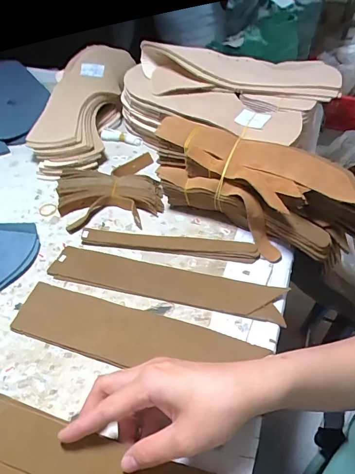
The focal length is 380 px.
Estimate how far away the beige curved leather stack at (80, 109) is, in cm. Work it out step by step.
Edge pixels: (117, 48), (44, 179)
Real size ≈ 22.4 cm
Apparent size = √((117 − 44)² + (179 − 48)²) = 150 px
Depth = focal length × real size / apparent size = 380 × 22.4 / 150 = 56.7 cm
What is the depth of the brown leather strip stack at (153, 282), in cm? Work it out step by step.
Edge pixels: (52, 263), (279, 311)
Real size ≈ 23.6 cm
Apparent size = √((279 − 52)² + (311 − 263)²) = 232 px
Depth = focal length × real size / apparent size = 380 × 23.6 / 232 = 38.7 cm
